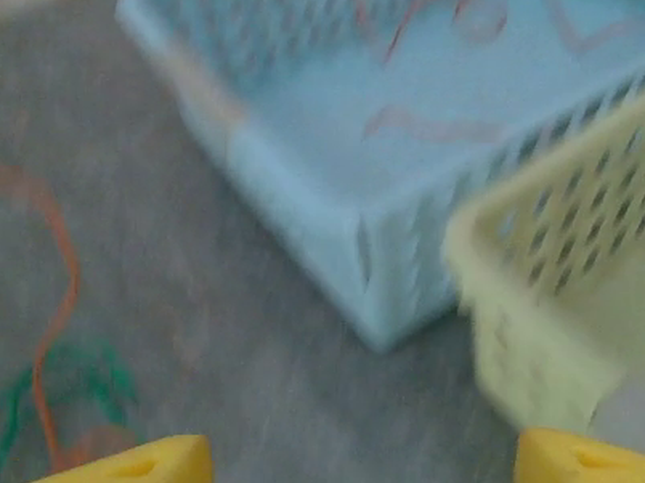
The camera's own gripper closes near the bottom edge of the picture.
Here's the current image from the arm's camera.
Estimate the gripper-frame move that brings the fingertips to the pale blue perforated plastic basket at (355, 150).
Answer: Left by 0.003 metres, down by 0.036 metres, forward by 0.243 metres
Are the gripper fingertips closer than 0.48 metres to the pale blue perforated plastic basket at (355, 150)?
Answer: Yes
